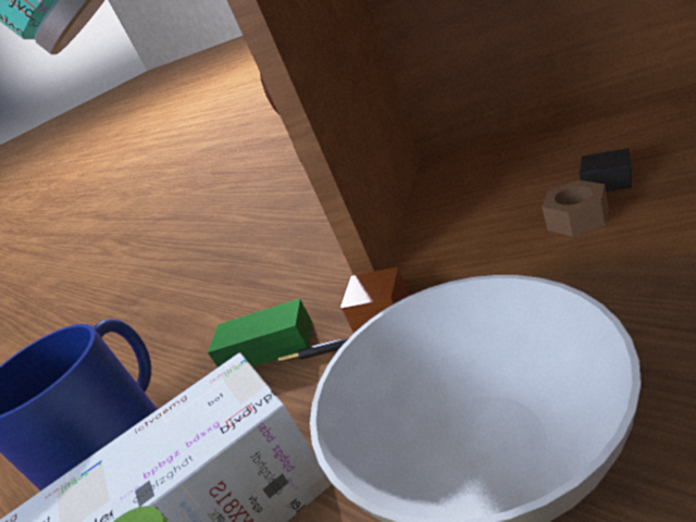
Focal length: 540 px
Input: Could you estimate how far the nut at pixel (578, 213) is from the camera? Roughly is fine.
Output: about 0.37 metres
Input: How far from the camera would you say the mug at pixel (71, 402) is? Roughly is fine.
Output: about 0.32 metres
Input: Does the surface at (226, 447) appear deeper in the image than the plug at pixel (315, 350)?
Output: no
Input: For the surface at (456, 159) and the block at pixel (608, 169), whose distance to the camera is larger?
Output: the surface at (456, 159)
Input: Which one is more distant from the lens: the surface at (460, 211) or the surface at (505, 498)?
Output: the surface at (460, 211)
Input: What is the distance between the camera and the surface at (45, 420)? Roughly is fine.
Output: about 0.31 metres
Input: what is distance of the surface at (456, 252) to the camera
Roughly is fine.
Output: about 0.42 metres
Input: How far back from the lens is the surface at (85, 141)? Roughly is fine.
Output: about 2.11 metres
